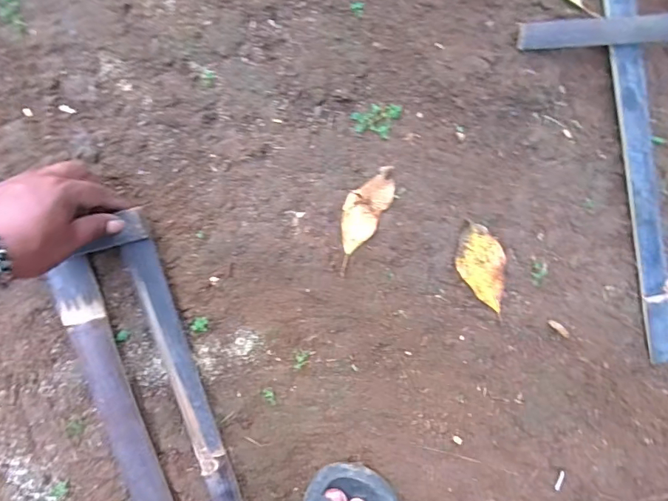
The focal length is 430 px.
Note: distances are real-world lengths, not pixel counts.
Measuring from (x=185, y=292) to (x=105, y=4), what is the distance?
29.3 centimetres

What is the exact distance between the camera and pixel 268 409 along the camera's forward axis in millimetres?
494

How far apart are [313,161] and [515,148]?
0.718 feet

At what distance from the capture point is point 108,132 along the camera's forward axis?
1.452 ft

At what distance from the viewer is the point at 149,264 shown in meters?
0.448

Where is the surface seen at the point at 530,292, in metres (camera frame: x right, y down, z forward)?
(0.223, 0.048, 0.483)

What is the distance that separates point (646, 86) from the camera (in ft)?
1.447

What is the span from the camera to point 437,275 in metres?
0.471

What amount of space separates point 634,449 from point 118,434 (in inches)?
24.10

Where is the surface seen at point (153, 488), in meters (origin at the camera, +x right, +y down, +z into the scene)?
(-0.199, 0.262, 0.481)

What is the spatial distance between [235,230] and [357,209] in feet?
0.434

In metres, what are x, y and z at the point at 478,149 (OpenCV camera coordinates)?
(0.155, -0.108, 0.458)

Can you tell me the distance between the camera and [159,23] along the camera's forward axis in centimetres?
42.0

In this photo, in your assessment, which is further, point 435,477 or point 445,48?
point 435,477

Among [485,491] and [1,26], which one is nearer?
[1,26]

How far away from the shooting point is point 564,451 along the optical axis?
1.692 ft

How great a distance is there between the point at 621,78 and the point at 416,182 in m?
0.239

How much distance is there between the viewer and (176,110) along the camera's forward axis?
0.439 m

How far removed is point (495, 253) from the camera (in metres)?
0.467

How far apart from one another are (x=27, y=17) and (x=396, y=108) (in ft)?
1.197

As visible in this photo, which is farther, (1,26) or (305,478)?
(305,478)
